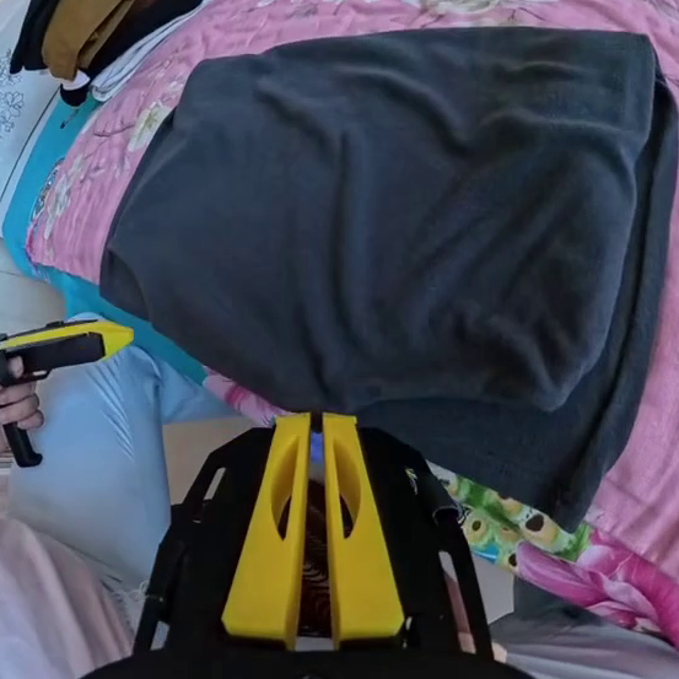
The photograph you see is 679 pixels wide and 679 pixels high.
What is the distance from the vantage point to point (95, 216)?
37.3 cm

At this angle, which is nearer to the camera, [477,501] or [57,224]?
[477,501]

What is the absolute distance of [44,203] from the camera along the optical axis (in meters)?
0.558

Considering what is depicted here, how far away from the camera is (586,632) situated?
13.3 cm

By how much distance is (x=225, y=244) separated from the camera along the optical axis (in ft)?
0.779

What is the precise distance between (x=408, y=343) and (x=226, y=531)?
12.8 centimetres

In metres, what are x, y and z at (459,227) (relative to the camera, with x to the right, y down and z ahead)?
(0.058, -0.056, 0.162)

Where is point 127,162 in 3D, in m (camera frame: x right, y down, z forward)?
(-0.250, -0.232, 0.355)

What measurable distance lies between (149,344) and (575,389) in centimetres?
42.1

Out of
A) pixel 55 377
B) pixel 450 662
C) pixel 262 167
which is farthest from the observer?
pixel 55 377

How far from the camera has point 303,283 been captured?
203 millimetres

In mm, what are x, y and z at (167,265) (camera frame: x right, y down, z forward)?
(-141, -67, 267)

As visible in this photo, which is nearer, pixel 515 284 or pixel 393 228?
pixel 515 284

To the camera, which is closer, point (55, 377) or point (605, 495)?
point (605, 495)

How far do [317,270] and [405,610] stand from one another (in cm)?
17.6

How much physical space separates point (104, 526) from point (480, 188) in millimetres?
380

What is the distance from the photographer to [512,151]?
14.9cm

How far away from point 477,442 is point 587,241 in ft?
0.342

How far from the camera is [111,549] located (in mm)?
223

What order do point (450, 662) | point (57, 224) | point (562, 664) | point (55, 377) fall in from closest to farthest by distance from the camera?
1. point (450, 662)
2. point (562, 664)
3. point (55, 377)
4. point (57, 224)

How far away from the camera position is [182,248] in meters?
0.260

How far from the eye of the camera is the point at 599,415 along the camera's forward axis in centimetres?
12.2

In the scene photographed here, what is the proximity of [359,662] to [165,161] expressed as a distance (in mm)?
366
